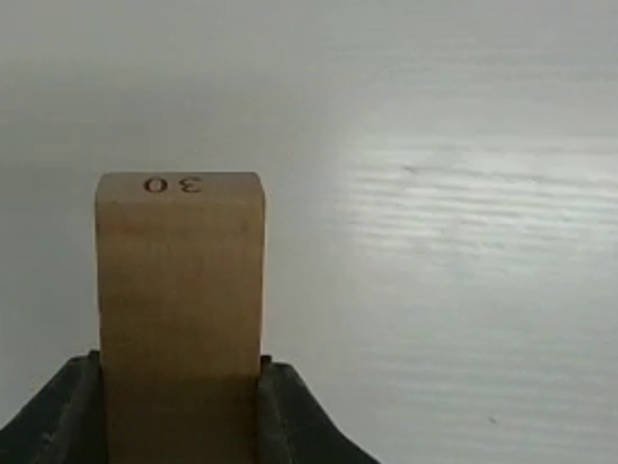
Q: What's the front-to-back distance from the point at [93, 442] to the point at [558, 263], relative to the camera?
A: 0.159 m
Q: If I'm looking through this camera, how far away is the point at [367, 449]?
A: 0.277 m
Q: How far does the camera sit from the point at [16, 270]?
A: 0.273 m
Q: Calculate the distance from the point at [558, 263] to the point at [93, 442].
A: 0.191 m
